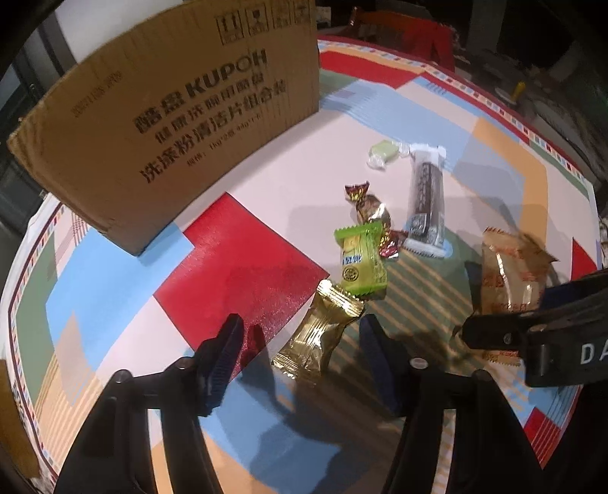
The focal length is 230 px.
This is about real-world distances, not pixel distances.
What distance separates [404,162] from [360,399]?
0.600 ft

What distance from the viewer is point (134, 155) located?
0.11 metres

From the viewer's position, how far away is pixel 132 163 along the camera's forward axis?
0.11 m

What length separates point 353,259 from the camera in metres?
0.13

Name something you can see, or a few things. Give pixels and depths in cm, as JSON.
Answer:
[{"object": "patterned tablecloth", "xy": [114, 281], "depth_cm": 15.4}, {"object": "large cardboard box", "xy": [171, 114], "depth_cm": 10.7}, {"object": "dark bar", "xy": [425, 205], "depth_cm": 13.9}, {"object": "pale green candy", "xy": [383, 152], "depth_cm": 16.8}, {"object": "foil candy", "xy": [374, 213], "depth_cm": 13.6}, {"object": "gold-wrapped snack", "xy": [319, 334], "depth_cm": 12.4}]

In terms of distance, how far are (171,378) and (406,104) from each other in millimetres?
317

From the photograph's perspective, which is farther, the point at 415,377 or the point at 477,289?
the point at 477,289

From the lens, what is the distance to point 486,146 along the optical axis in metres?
0.18

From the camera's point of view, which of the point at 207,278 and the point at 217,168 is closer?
the point at 207,278

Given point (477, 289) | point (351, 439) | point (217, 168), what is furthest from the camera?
point (217, 168)

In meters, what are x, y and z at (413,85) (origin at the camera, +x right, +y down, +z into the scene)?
(0.160, -0.247, 0.236)

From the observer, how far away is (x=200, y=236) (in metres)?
0.16

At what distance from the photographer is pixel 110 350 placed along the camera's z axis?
0.429 ft

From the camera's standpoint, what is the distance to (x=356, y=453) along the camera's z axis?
98 millimetres

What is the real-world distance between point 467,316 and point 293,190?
6.03 inches

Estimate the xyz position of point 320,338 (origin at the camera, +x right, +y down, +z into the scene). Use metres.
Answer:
(0.011, 0.044, 0.123)

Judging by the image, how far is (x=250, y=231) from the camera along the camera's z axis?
15.9 cm

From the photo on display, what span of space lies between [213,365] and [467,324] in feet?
0.41
